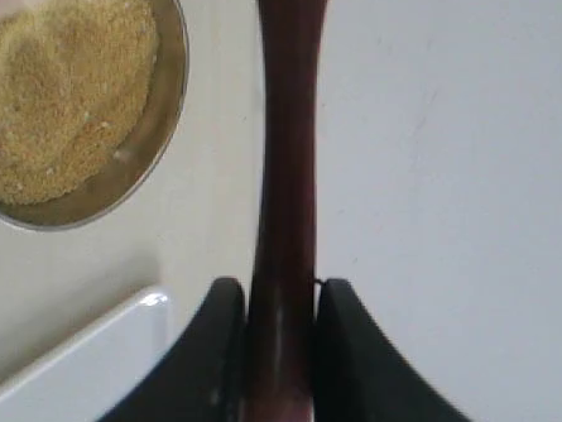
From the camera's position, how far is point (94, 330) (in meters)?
0.43

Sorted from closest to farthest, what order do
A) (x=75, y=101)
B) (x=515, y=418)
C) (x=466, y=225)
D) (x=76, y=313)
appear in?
(x=75, y=101) → (x=76, y=313) → (x=466, y=225) → (x=515, y=418)

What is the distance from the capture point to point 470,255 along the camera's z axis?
49.0 centimetres

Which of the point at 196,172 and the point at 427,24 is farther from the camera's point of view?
the point at 196,172

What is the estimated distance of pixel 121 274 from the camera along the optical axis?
449mm

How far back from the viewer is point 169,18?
317 mm

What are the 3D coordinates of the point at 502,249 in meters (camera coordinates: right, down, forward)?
(0.166, 0.028, 0.473)

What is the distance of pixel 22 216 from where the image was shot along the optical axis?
0.28 metres

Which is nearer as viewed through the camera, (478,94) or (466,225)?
(478,94)

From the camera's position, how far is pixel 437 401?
80 mm

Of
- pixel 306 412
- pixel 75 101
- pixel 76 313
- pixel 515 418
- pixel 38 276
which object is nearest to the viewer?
pixel 306 412

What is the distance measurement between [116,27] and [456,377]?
1.359ft

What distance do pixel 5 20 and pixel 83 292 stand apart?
0.21 meters

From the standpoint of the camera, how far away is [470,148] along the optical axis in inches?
17.70

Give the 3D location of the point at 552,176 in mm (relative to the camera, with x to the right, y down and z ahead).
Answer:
(185, -24, 426)

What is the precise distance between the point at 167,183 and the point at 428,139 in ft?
0.65

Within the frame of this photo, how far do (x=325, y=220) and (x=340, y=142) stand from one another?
8.1cm

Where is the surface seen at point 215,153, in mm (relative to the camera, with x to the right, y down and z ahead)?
(-54, -47, 508)

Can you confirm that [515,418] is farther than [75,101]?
Yes

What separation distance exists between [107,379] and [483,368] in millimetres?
302

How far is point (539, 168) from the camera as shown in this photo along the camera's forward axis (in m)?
0.43

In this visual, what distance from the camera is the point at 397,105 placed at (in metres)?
0.47

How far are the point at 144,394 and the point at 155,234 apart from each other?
39.9 centimetres
